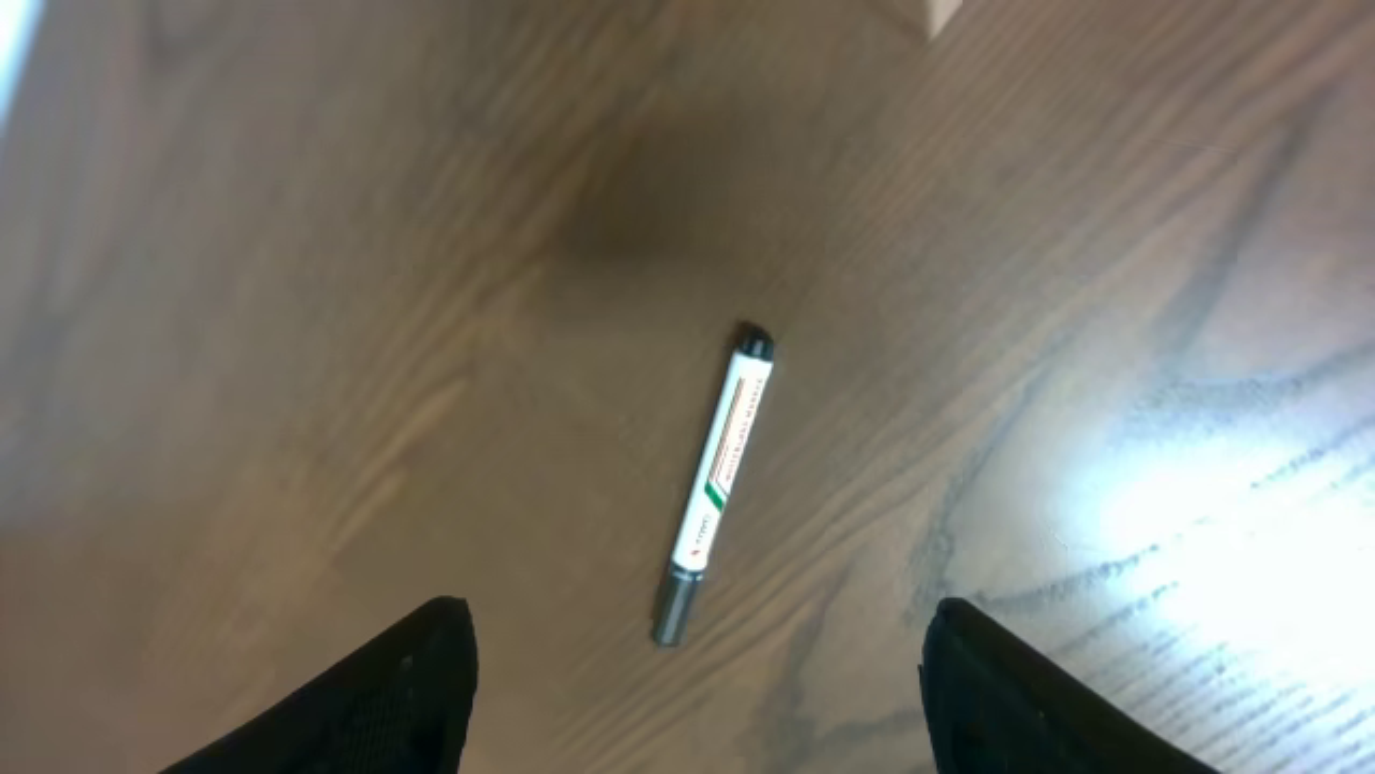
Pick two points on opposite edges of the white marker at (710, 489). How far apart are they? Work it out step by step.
Actual size ≈ 14.2 cm
Endpoints: (659, 645), (762, 331)
Size in the image = √((762 - 659)² + (645 - 331)²) = 330 px
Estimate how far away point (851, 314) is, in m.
0.27
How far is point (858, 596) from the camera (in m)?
0.28
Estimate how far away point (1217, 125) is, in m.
0.22
